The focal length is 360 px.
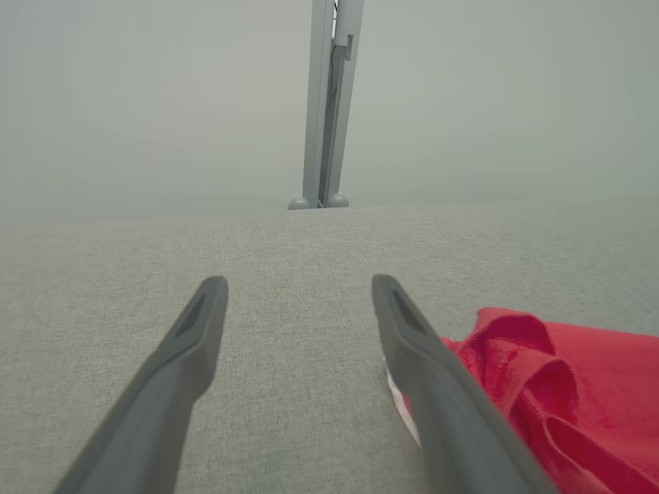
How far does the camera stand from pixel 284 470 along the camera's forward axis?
15.2 centimetres

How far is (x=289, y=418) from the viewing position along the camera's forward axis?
0.565ft

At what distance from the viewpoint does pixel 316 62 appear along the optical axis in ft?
1.828

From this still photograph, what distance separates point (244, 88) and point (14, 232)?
1.208 feet

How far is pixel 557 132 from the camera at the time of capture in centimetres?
70.6

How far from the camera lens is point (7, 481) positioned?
136 mm

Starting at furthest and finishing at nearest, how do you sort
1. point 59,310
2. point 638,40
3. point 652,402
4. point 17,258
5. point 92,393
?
point 638,40 → point 17,258 → point 59,310 → point 92,393 → point 652,402

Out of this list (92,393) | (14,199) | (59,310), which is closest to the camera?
(92,393)

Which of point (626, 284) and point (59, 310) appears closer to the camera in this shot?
point (59, 310)

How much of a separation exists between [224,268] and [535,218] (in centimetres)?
33.0

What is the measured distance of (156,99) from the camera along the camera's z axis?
1.742ft

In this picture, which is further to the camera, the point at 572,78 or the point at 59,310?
the point at 572,78

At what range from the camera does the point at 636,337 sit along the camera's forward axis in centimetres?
17.7

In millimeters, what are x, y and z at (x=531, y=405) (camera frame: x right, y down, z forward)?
(70, 55, 127)

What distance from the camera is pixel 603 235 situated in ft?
1.219

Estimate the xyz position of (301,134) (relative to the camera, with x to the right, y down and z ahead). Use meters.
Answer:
(-0.046, -0.188, 0.608)

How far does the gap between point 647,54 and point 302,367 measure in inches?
32.57

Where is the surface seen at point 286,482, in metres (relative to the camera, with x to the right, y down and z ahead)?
(-0.018, 0.100, 0.148)

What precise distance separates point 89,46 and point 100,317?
451 mm

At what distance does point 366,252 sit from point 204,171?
410mm

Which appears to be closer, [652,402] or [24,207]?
[652,402]

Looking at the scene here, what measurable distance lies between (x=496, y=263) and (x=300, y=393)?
20.2cm

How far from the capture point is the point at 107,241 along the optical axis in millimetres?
299
